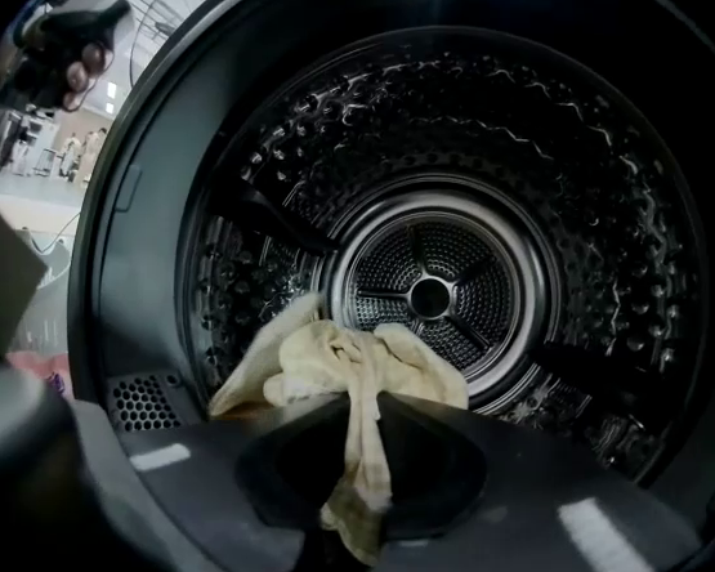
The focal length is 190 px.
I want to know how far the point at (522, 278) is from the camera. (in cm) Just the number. 36
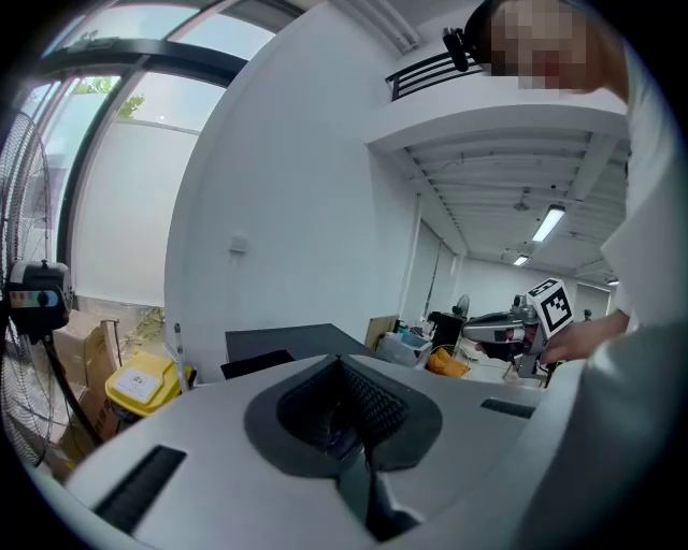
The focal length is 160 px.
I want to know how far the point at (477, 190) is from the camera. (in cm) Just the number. 165
